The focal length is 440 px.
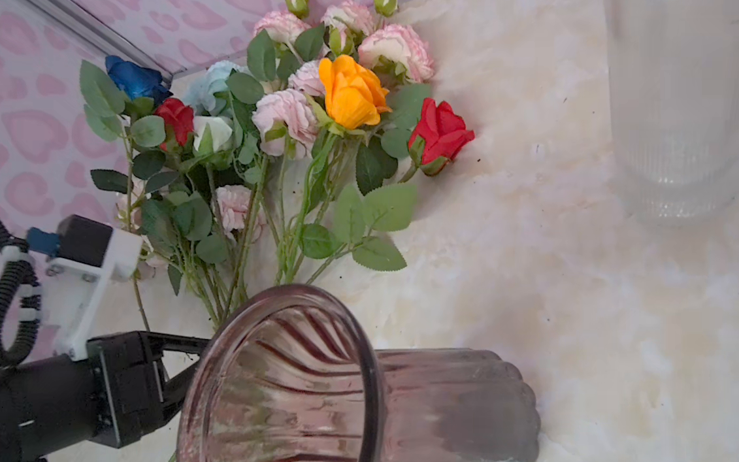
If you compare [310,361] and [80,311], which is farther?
[80,311]

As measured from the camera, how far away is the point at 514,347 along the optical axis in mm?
325

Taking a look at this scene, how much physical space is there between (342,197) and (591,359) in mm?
244

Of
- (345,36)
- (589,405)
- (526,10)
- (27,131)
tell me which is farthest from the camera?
(27,131)

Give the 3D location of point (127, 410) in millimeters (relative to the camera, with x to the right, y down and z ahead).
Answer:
(-151, 110, 308)

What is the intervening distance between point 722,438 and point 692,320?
7.0cm

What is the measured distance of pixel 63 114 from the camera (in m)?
0.784

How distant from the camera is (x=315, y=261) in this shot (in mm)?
486

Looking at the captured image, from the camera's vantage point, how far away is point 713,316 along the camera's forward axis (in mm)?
252

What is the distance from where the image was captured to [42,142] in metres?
0.759

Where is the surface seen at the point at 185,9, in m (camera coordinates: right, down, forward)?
(-0.257, -0.300, 0.722)

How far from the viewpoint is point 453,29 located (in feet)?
1.602

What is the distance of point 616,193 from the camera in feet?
1.045

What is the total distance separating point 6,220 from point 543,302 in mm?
752

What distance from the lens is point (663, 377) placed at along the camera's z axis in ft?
0.845

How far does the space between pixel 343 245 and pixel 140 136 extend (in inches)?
10.66

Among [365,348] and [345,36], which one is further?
[345,36]
